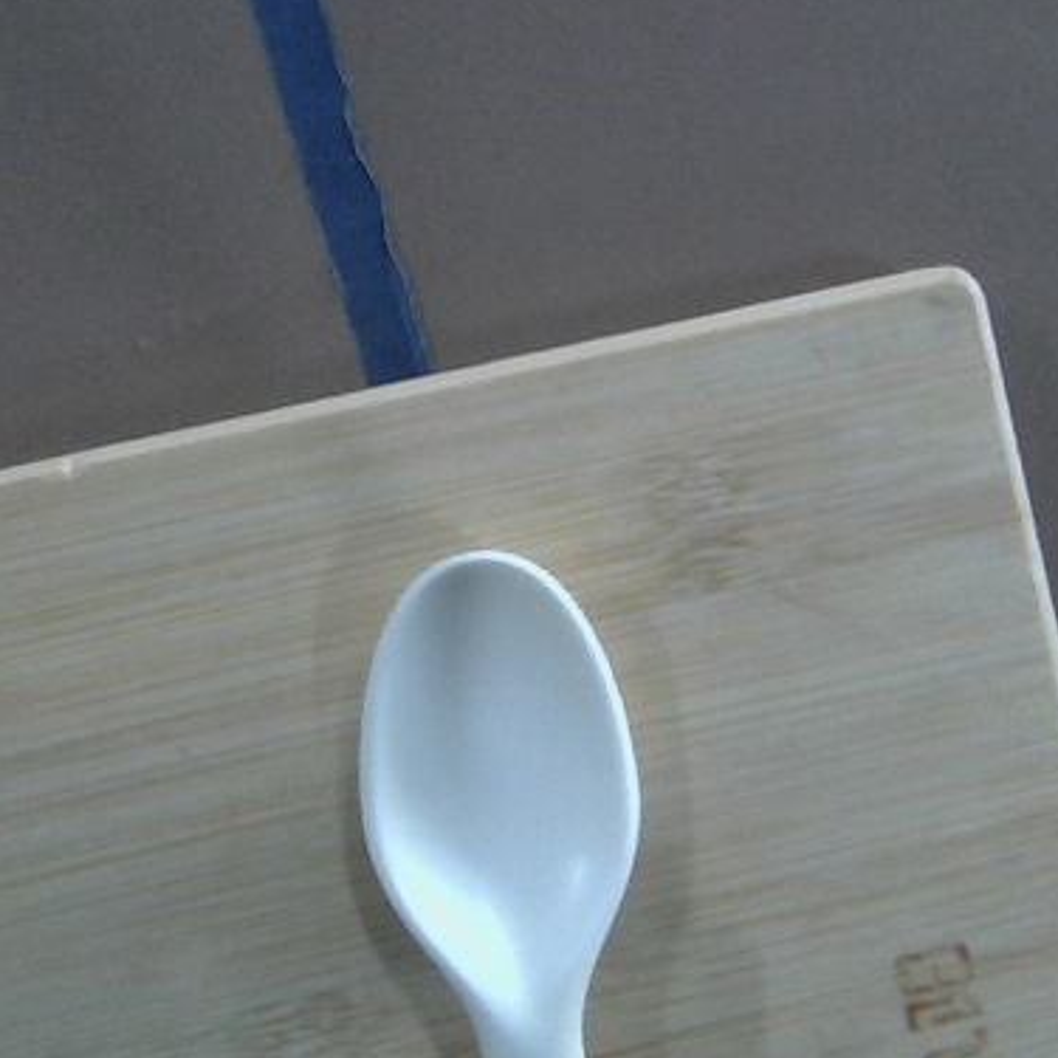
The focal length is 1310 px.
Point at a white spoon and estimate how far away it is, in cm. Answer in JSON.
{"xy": [500, 797], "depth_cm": 15.8}
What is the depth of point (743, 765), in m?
0.167
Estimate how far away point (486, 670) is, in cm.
16.0
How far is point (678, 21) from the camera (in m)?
0.184
